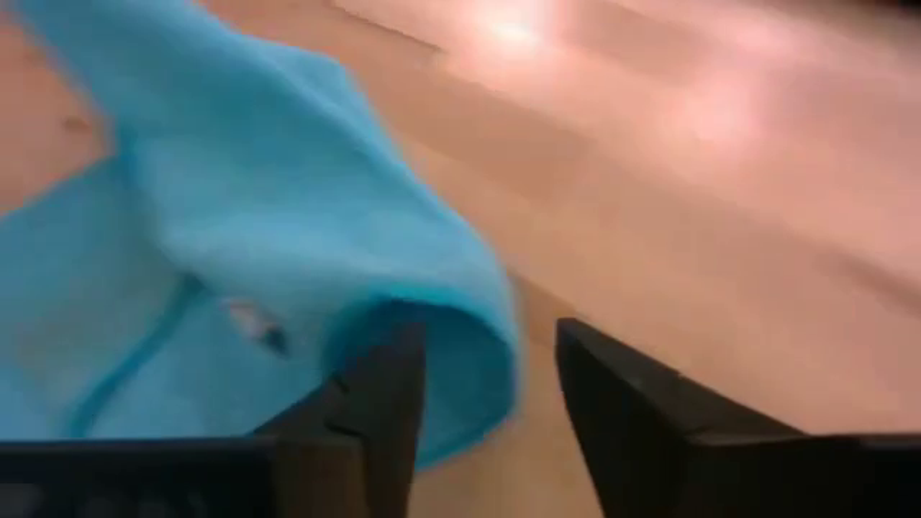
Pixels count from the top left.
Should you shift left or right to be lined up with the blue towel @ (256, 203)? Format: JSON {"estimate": "left"}
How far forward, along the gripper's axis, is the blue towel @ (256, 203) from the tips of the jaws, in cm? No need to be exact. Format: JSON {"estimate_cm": 8}
